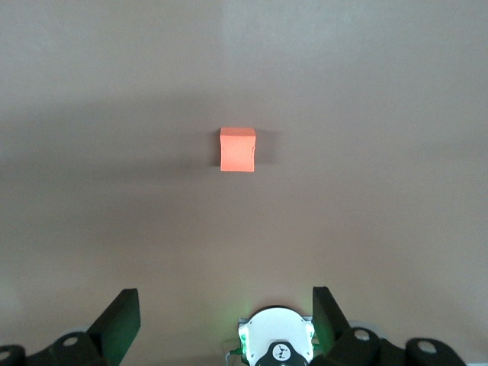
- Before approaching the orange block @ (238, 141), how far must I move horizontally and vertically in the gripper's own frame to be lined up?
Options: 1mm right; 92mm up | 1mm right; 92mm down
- 1mm right; 92mm up
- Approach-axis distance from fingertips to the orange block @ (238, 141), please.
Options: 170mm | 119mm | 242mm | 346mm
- 346mm
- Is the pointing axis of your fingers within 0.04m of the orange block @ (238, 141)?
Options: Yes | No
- No
